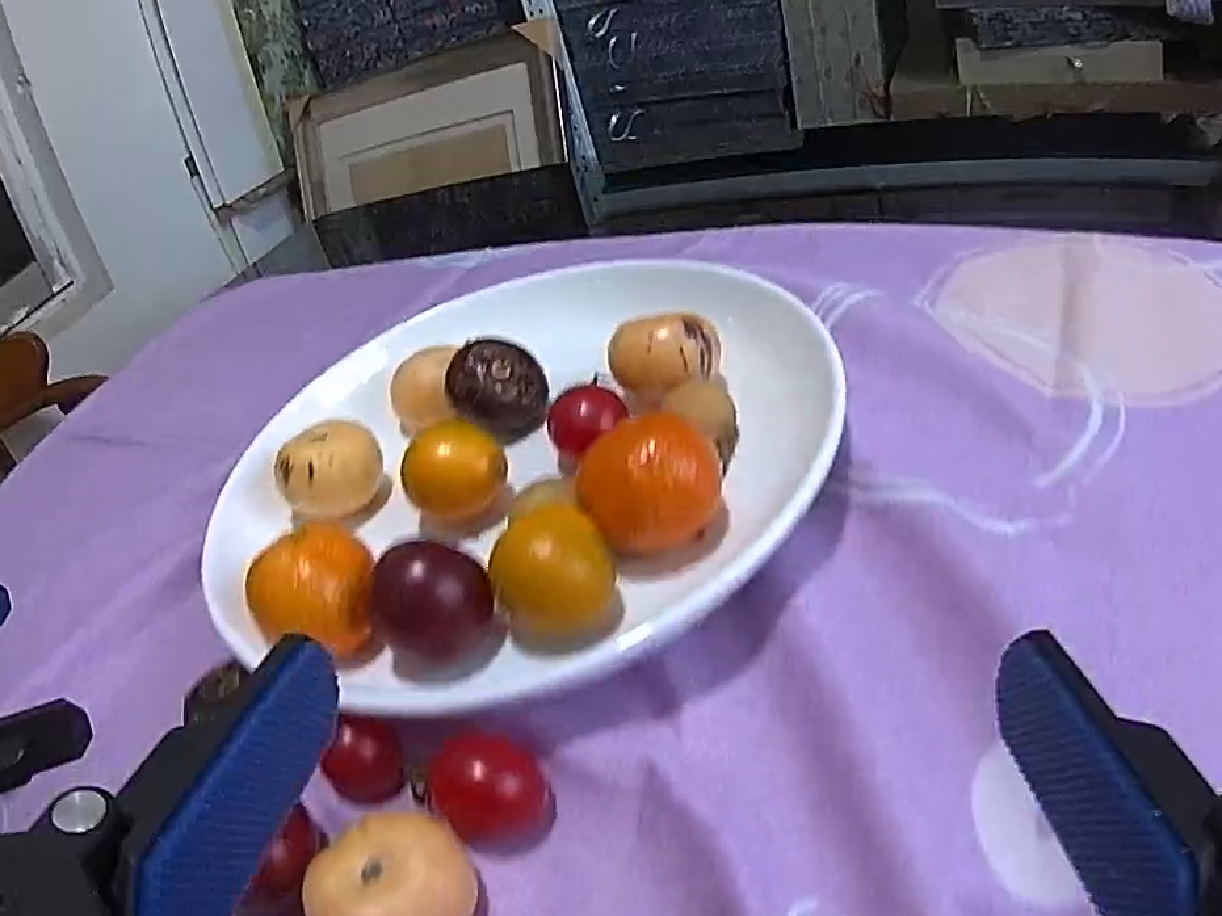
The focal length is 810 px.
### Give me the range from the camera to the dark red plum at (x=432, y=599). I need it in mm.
226 mm.

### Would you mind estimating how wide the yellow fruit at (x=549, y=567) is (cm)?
3.6 cm.

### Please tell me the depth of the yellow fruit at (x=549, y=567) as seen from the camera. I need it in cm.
22.3 cm.

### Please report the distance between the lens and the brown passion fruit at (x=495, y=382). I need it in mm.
324 mm.

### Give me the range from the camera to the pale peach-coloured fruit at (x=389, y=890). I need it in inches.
6.2 in.

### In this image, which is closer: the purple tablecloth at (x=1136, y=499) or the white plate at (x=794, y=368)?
The purple tablecloth.

